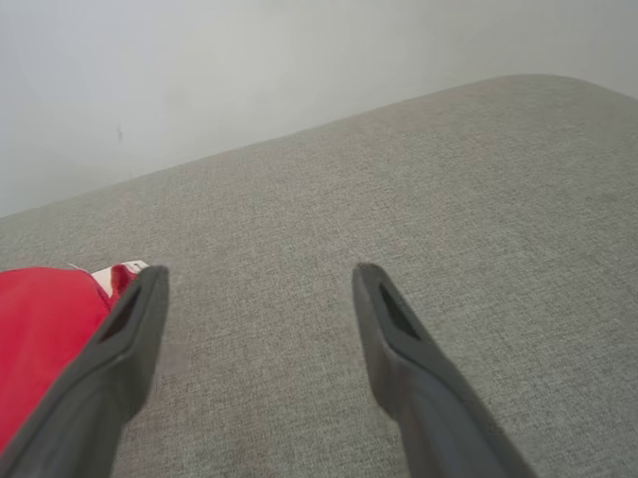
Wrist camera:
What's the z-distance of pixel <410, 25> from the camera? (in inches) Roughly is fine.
21 inches
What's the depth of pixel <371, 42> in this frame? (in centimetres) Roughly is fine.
53 centimetres
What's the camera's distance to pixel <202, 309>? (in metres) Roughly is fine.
0.23 metres
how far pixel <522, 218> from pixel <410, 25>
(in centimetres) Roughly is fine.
36 centimetres
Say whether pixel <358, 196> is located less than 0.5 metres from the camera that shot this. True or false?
true
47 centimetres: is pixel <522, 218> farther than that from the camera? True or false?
false
